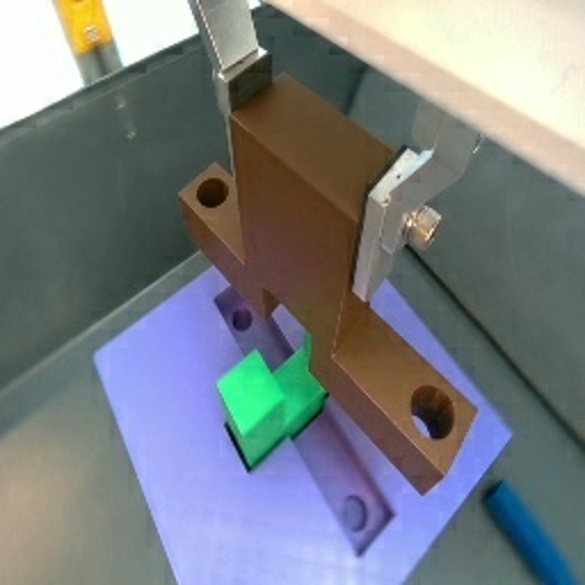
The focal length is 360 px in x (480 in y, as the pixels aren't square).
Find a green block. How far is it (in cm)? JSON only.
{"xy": [252, 398], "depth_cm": 21.1}
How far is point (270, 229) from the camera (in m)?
0.151
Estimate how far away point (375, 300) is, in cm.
30.2
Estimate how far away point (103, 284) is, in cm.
33.7
